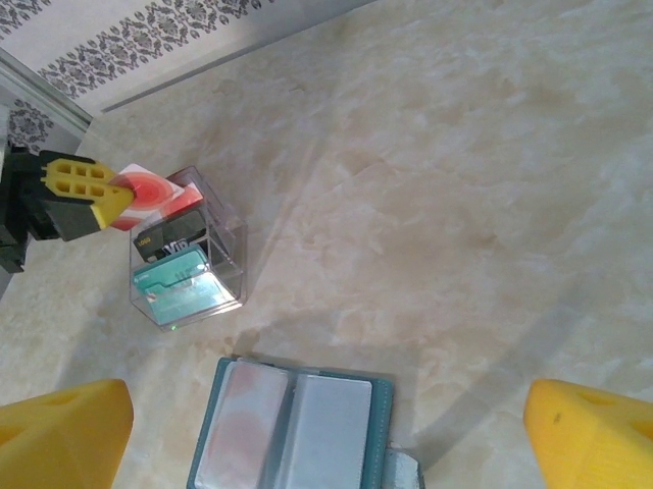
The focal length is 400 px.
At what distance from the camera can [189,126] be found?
0.575m

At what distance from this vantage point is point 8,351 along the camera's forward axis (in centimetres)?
54.1

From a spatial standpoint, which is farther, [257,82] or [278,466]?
[257,82]

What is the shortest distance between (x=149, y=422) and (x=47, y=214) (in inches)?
7.91

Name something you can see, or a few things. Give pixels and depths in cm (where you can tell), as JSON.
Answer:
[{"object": "red-circle card", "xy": [153, 192], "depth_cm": 35.6}, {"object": "clear box", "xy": [194, 267]}]

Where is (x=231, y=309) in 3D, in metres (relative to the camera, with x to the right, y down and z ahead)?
(-0.089, 0.057, 0.376)

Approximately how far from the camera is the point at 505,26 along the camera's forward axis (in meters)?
0.367

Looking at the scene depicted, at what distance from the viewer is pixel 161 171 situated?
55.4cm

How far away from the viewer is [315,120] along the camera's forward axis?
44.0 cm

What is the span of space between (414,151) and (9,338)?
598 millimetres

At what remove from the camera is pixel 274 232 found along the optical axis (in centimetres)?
39.3

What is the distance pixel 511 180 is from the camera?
0.297 meters

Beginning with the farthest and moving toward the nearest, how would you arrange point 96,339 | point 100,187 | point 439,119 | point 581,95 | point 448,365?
point 96,339 → point 439,119 → point 100,187 → point 581,95 → point 448,365

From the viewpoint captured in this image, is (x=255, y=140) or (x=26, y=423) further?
(x=255, y=140)

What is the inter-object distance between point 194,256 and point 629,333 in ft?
1.053

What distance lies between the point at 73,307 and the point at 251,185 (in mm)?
289

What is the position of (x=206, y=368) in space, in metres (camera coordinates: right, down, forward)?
(-0.108, 0.108, 0.360)

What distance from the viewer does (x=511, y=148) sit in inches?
12.18
